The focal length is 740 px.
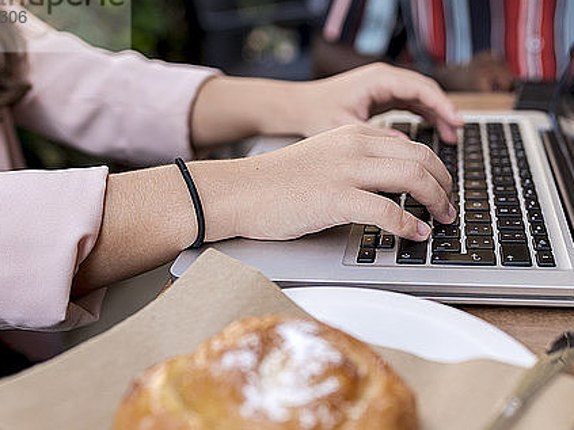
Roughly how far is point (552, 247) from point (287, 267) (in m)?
0.21

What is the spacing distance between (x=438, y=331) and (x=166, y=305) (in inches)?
6.7

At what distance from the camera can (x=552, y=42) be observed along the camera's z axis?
1.45 m

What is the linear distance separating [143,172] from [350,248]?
187 millimetres

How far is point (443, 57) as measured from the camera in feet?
5.08

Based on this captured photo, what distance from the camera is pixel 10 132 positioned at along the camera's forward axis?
97 centimetres

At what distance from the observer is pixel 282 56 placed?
2884 millimetres

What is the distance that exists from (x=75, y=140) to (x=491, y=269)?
68 cm

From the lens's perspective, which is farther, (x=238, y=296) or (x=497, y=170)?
(x=497, y=170)

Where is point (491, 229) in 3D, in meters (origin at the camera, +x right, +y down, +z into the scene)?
(0.17, 0.01, 0.60)

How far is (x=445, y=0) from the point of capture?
1.53 metres

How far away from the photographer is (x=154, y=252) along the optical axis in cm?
60

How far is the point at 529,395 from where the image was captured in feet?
1.25

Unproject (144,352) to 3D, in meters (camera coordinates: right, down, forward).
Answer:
(-0.08, 0.08, 0.44)

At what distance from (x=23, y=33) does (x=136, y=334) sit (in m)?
0.71

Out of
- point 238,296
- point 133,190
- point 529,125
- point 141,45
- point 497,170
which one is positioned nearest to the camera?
point 238,296

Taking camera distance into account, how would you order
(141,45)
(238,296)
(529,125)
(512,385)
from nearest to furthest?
(512,385) < (238,296) < (529,125) < (141,45)

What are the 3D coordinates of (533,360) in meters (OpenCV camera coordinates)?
(0.14, 0.08, 0.42)

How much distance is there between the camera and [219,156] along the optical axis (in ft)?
3.36

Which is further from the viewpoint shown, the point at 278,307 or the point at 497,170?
the point at 497,170

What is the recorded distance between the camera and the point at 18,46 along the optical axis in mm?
987
